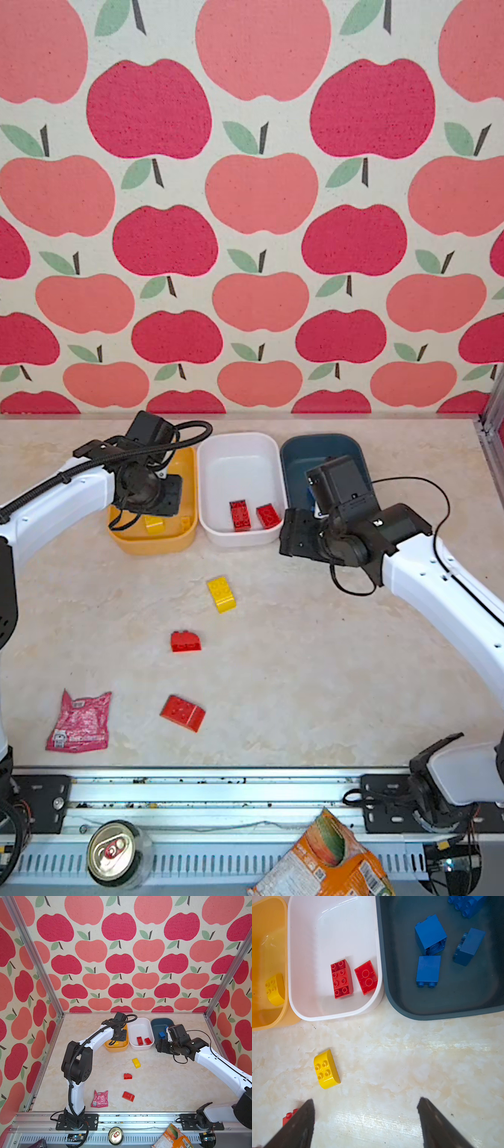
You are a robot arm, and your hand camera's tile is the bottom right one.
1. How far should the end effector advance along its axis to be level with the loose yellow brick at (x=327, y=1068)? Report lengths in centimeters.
14.4cm.
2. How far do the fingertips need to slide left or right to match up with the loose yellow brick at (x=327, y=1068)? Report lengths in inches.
2.7in left.
